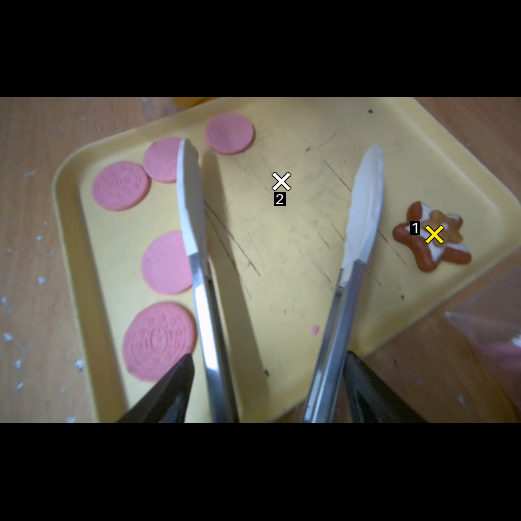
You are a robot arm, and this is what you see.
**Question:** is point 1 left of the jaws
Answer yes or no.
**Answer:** No.

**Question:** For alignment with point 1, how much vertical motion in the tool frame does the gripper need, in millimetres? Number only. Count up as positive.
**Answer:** +45

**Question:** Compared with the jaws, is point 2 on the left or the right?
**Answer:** right

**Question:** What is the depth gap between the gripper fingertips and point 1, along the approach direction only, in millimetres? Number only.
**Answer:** 59

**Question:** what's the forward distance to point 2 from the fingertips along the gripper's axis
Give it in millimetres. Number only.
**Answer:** 101

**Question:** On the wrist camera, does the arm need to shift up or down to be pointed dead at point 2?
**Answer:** up

